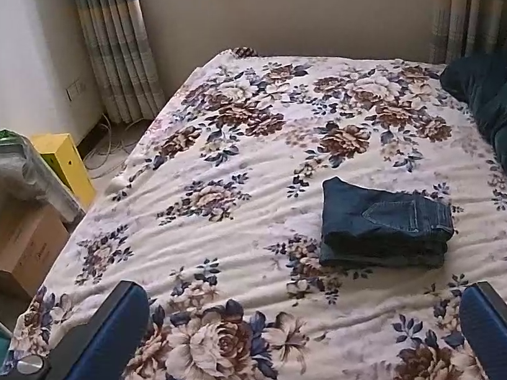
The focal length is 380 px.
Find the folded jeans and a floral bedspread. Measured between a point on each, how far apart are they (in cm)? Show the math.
Folded jeans: pixel (386, 223), depth ≈ 77.3 cm
Floral bedspread: pixel (237, 372), depth ≈ 62.9 cm
Offset across the image ≈ 39.7 cm
Depth offset = 77.3 − 62.9 = 14.4 cm
Distance = √(offset across the image² + depth offset²) = √(39.7² + 14.4²) = 42.2 cm
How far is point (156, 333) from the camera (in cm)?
69.6
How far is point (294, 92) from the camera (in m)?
1.392
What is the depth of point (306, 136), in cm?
118.0
